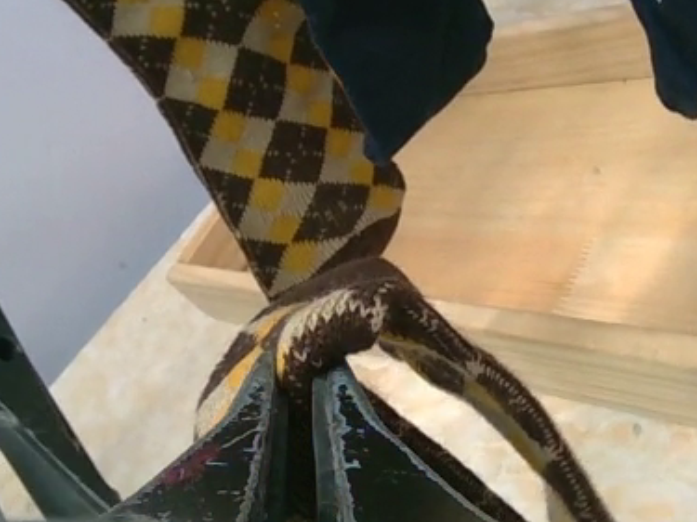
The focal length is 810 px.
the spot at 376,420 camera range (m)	0.107
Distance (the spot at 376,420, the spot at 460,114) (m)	0.513
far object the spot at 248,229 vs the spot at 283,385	spot at 248,229
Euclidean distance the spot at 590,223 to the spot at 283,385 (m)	0.363
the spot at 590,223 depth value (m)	0.454
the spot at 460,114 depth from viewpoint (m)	0.597
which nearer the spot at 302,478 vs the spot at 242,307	spot at 302,478
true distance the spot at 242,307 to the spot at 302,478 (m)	0.456
